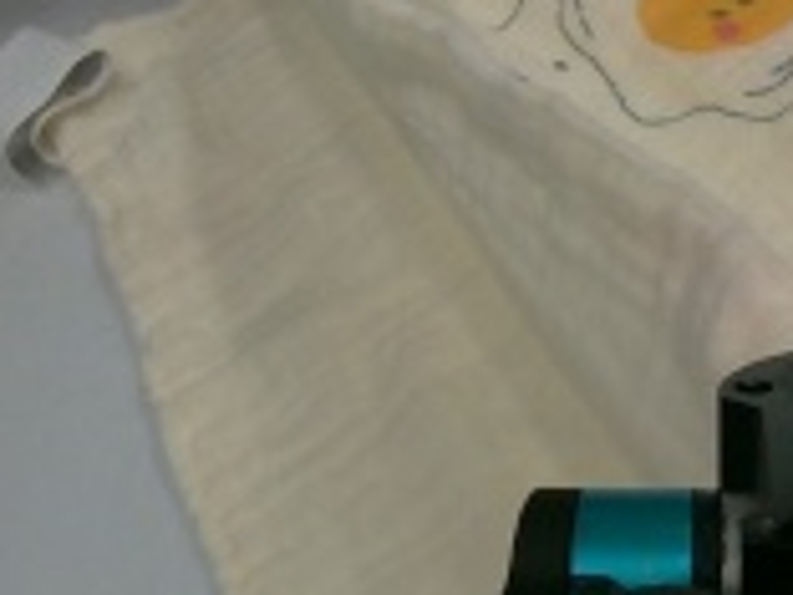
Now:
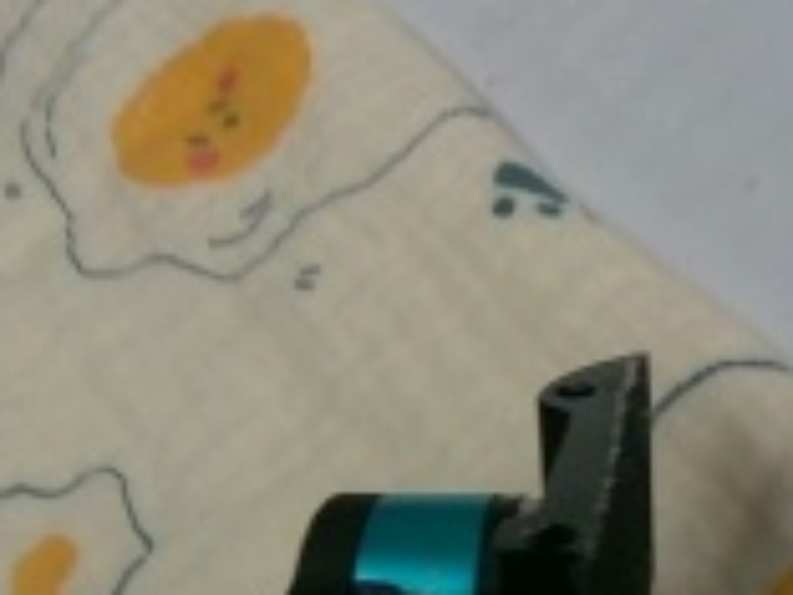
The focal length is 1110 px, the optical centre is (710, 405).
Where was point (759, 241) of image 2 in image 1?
out of view
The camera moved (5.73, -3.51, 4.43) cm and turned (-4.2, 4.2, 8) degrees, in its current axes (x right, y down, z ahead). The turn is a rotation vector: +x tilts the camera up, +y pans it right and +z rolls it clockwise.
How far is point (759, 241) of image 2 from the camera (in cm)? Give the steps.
Match in image 1: out of view, so can't triangulate
Depth by eye ~ 14.2 cm
